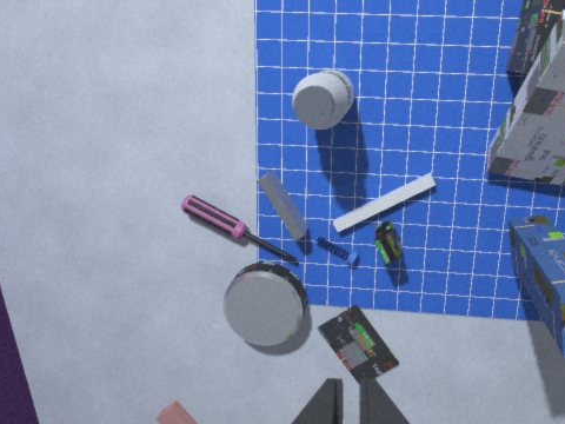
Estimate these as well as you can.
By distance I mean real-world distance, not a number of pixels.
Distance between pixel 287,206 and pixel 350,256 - 83 mm
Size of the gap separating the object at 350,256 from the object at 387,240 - 29 mm
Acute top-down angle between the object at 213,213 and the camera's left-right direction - 26 degrees
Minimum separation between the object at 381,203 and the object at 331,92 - 91 mm
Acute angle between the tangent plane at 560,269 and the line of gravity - 0 degrees
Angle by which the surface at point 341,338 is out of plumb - 90 degrees
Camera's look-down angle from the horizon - 70 degrees
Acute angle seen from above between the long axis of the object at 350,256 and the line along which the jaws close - 28 degrees
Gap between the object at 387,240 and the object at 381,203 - 14 mm
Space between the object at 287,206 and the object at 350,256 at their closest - 13 mm
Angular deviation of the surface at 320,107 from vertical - 90 degrees
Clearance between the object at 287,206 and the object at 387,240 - 70 mm
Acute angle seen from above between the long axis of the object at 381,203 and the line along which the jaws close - 28 degrees
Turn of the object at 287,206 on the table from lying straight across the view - 58 degrees
